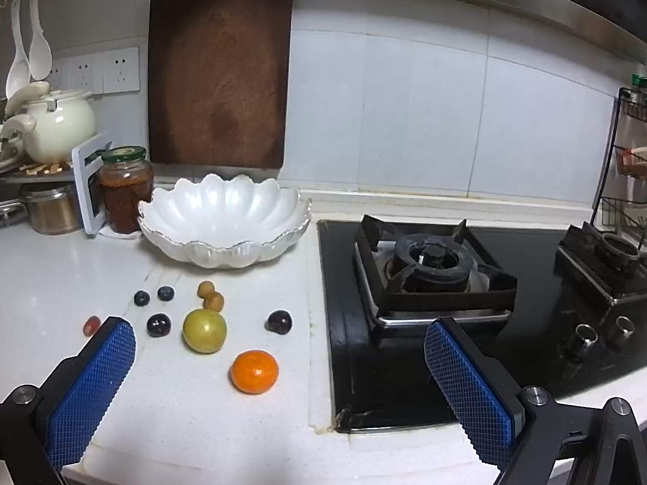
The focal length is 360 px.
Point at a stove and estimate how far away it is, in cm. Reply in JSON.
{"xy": [560, 320], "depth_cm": 38.4}
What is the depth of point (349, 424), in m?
0.274
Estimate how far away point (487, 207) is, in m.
0.694
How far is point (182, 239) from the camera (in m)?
0.586
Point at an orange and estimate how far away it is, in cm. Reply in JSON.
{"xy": [253, 371], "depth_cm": 31.0}
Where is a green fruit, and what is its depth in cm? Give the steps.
Location: (202, 327)
Endpoints: (182, 324), (225, 337)
Apparent size = √((225 − 182)² + (337 − 324)²) = 45 px
Real size ≈ 4.7 cm
Depth = focal length × real size ÷ apparent size = 360 × 4.7 ÷ 45 = 37.6 cm
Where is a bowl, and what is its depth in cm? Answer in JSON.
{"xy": [215, 224], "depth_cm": 64.2}
